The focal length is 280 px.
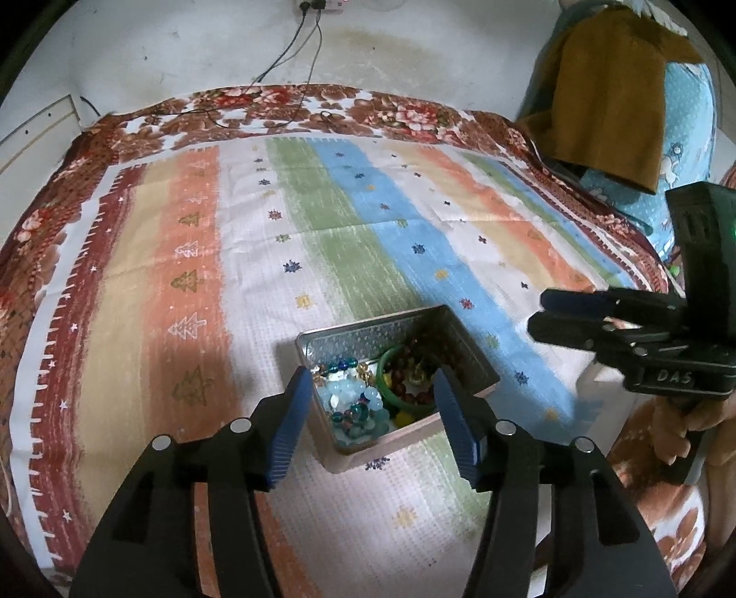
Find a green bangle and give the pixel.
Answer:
(391, 363)

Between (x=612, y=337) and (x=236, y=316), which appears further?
(x=236, y=316)

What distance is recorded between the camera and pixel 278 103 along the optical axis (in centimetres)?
75.2

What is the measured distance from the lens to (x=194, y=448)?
0.062 m

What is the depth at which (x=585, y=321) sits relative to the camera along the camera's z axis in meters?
0.118

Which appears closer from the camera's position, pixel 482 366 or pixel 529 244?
pixel 482 366

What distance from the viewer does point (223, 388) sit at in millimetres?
214

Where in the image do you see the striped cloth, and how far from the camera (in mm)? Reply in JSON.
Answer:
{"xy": [322, 221], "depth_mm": 410}

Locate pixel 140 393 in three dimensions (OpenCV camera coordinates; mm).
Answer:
(-212, 82, 183)

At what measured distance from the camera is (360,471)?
0.199 m

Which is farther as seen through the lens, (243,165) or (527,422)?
(243,165)

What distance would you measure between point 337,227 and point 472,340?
26.6 centimetres

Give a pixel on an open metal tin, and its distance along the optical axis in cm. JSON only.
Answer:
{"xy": [474, 353], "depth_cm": 22.7}

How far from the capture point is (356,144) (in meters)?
0.660

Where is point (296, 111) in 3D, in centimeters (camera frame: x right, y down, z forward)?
(-24.7, -62.0, 73.3)

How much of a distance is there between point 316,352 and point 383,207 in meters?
0.330

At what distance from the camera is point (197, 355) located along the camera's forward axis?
22.5 centimetres

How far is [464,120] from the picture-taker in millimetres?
972

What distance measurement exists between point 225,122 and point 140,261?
592 mm

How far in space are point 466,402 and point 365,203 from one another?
0.434 metres
